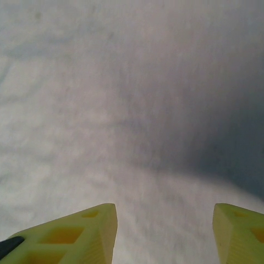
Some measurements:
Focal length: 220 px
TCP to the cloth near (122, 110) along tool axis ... 6.2 centimeters
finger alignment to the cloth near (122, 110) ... 2.6 centimeters to the left, then 2.5 centimeters up
